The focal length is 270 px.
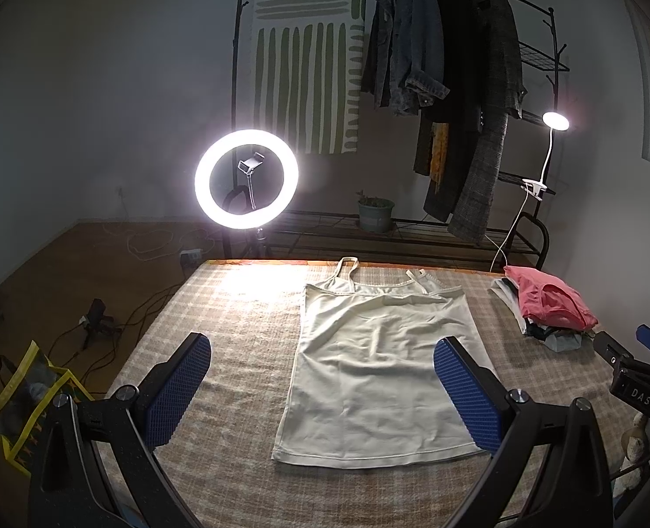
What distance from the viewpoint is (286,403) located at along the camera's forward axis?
1.158 ft

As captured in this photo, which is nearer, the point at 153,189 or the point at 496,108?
the point at 496,108

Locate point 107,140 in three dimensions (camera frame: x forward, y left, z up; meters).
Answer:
(1.520, 1.817, 1.030)

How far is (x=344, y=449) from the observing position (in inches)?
11.54

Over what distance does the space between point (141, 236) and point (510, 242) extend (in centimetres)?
239.3

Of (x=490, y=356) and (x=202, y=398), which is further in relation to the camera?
(x=490, y=356)

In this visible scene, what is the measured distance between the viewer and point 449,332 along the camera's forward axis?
18.51 inches

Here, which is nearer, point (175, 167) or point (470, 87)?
point (470, 87)

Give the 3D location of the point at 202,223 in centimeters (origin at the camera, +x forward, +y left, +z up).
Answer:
(177.0, 87.4, 29.0)

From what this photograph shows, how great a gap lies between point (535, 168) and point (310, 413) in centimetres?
188.7

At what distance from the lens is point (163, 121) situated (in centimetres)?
144.3

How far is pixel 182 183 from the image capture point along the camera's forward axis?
1670 mm

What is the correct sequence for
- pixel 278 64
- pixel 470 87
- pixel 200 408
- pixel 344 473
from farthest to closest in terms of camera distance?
pixel 278 64 → pixel 470 87 → pixel 200 408 → pixel 344 473

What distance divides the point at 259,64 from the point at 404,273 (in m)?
0.90

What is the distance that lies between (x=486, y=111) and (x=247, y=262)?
2.906 ft

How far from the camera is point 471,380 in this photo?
7.9 centimetres

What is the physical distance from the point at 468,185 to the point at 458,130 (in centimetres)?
20.7

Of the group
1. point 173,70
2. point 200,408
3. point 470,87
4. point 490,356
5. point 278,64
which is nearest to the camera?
point 200,408

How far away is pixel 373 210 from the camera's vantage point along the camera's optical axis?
1.04m

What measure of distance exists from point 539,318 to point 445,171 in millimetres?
680

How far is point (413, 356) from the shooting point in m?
0.43

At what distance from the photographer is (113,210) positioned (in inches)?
72.78

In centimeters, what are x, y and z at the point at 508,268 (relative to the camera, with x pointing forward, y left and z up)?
(56.3, -46.0, -1.3)
